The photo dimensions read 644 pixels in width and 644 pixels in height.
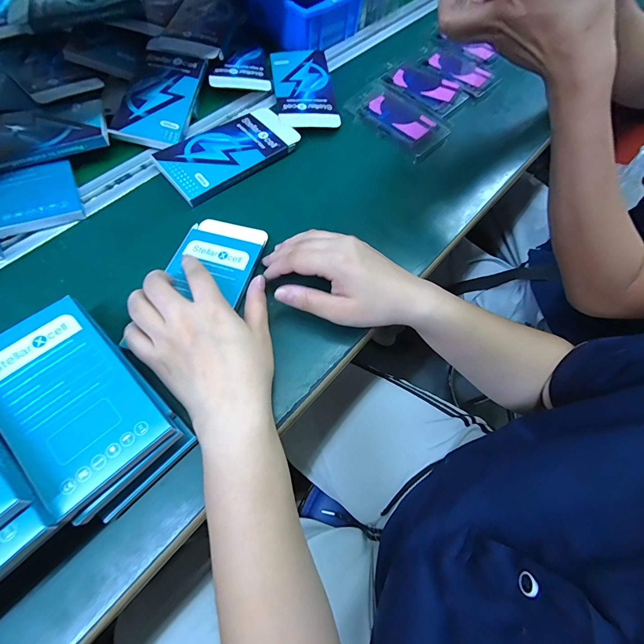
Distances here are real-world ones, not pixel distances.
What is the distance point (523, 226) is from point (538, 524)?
2.221 ft

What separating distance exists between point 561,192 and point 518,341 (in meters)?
0.148

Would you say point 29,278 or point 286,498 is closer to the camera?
point 286,498

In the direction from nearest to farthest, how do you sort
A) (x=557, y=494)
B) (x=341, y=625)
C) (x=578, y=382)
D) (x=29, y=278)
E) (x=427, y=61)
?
(x=557, y=494) < (x=578, y=382) < (x=29, y=278) < (x=341, y=625) < (x=427, y=61)

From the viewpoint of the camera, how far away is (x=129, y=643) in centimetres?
40.4

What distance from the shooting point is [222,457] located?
0.740ft

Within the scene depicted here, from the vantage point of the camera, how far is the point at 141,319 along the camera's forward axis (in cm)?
26.4

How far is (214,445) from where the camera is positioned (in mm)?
229

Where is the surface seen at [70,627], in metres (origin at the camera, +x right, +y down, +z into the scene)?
(-0.162, 0.196, 0.218)

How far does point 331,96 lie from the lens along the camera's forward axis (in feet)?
1.460

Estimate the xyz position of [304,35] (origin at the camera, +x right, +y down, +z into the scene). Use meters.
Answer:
(-0.024, -0.399, 0.472)

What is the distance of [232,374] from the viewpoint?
243mm

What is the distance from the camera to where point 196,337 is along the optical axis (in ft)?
0.835

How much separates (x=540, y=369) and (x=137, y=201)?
453 mm

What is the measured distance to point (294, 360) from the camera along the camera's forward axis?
0.309 meters

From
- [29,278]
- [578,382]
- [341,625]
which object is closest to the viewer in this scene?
[578,382]

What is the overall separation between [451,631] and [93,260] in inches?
16.30

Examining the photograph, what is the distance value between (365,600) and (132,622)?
0.926ft

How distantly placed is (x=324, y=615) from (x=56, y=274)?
37.5cm

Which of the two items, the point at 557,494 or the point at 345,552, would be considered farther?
the point at 345,552

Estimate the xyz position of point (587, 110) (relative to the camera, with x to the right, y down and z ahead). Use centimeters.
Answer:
(22.4, -17.9, 28.7)

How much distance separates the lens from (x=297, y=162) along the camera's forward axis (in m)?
0.437

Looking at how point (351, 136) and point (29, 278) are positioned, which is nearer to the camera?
point (29, 278)
